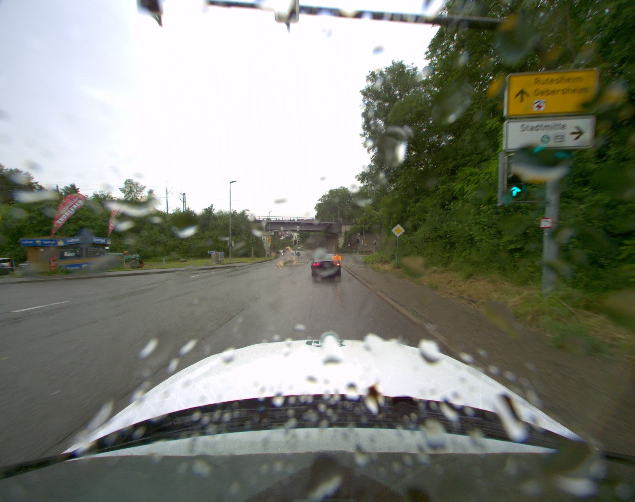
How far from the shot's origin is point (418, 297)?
726cm

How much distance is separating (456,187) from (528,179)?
14.0 feet

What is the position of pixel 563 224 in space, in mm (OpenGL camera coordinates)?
(5178, 521, -5097)

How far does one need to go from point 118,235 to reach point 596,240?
55.4 metres

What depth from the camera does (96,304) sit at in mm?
7351

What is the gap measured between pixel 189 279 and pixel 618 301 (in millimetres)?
16639

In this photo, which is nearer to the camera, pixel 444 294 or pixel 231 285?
pixel 444 294

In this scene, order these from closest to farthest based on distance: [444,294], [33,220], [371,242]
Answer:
1. [444,294]
2. [33,220]
3. [371,242]

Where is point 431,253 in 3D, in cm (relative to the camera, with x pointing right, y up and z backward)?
(521, -20, -1127)

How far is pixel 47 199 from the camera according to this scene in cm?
4489

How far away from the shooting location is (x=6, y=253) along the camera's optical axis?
35632 millimetres

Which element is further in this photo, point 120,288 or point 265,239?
point 265,239

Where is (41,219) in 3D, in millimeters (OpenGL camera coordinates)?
(-42821, 4614, -36274)

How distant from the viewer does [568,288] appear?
16.4ft

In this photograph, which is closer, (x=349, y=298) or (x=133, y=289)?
(x=349, y=298)

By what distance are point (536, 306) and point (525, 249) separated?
7.43 ft

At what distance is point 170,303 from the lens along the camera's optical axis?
722 centimetres

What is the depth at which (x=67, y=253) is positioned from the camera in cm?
1822

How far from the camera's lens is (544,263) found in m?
4.90

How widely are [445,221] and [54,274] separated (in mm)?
24319

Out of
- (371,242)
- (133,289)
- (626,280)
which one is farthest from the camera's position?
(371,242)

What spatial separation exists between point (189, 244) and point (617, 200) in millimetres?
47831

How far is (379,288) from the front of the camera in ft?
29.3
